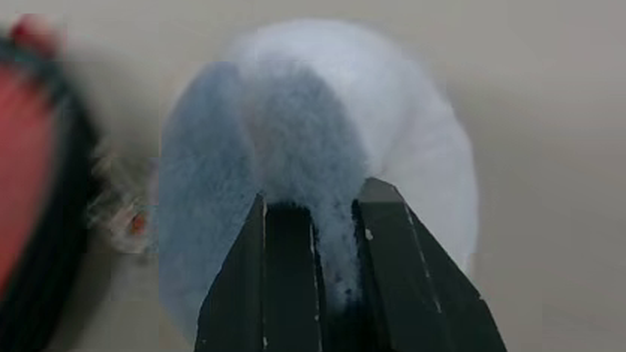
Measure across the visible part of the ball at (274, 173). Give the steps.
Actual size ≈ 6.6 cm
Endpoints: (158, 196), (467, 136)
Size in pixels = sqrt((467 - 158)^2 + (196 - 136)^2) = 315 px
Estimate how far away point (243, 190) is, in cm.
9.4
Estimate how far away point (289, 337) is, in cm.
6.2
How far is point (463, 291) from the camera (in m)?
0.07
